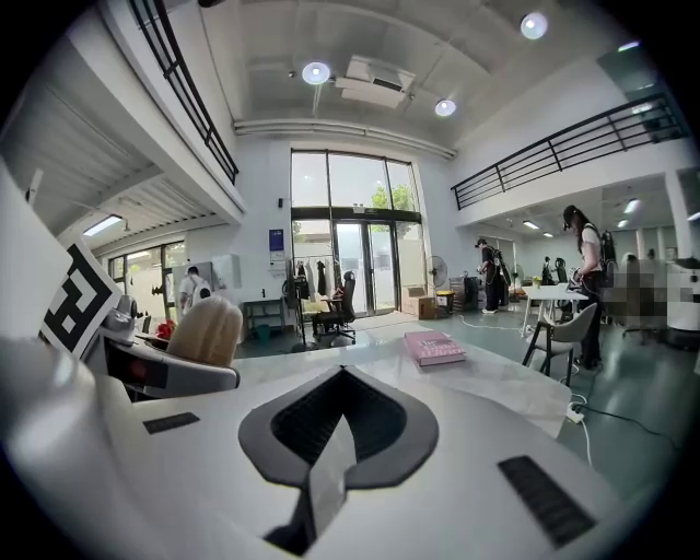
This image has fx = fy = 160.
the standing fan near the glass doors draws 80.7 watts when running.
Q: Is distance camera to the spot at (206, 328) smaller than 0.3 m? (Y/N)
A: Y
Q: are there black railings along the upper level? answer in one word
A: yes
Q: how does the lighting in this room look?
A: bright, with daylight and ceiling lights
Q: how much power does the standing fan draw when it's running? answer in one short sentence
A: it draws 80.7 watts.
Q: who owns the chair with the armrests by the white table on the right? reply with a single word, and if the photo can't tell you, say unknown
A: unknown
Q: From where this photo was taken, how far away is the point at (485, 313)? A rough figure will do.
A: 3.1 m
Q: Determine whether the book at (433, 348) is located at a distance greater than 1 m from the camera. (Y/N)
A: N
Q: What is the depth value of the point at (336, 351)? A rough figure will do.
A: 0.7 m
